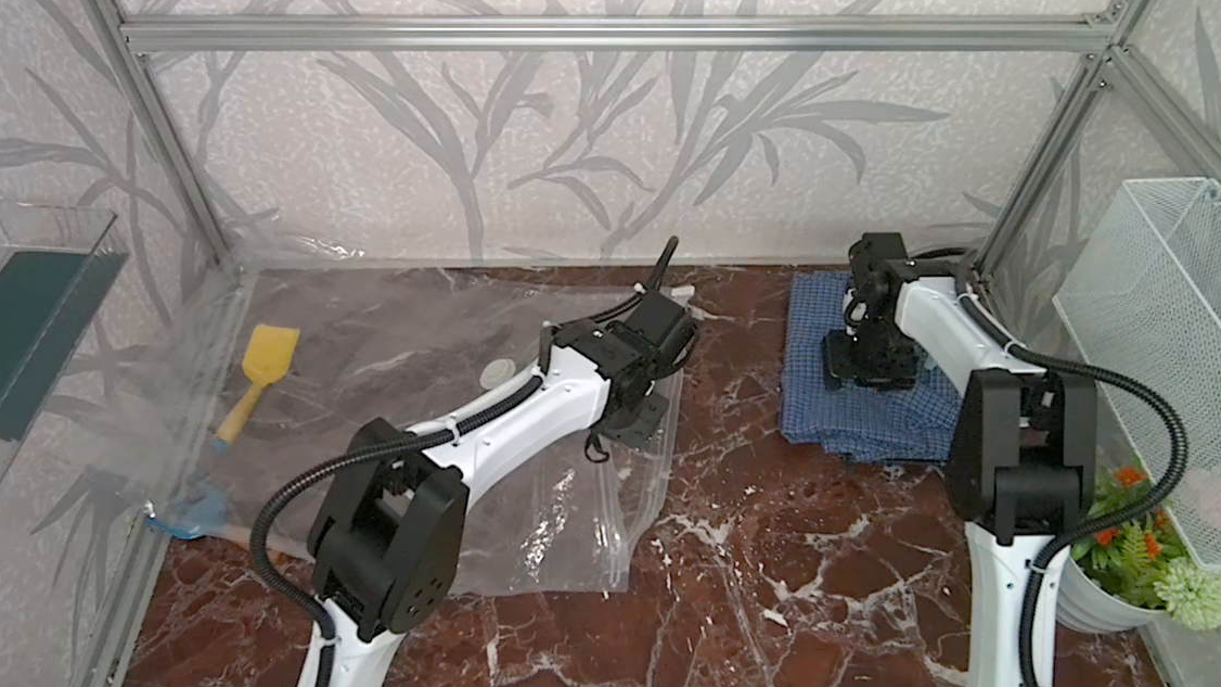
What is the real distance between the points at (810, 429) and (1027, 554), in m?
0.377
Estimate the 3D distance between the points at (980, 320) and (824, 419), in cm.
31.7
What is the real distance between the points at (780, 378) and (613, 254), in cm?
33.5
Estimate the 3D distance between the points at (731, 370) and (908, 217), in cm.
38.2
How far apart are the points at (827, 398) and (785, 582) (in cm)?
25.4
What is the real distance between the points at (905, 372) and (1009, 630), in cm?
37.6
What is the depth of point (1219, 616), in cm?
73.6
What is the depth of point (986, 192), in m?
1.171
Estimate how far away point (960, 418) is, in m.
0.650
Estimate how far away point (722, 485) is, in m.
0.997
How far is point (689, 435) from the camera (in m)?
1.034
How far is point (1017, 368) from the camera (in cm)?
64.1
